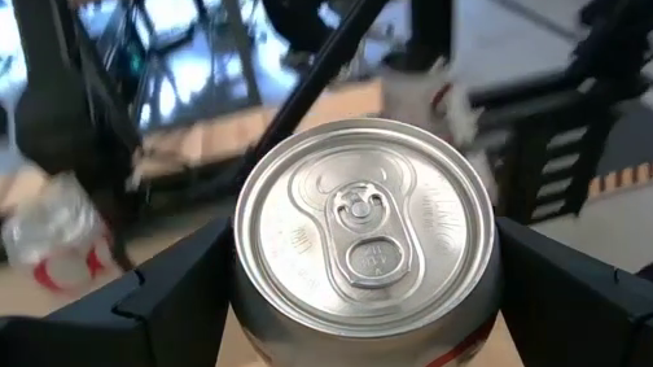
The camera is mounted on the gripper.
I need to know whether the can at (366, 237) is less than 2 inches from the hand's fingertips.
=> yes
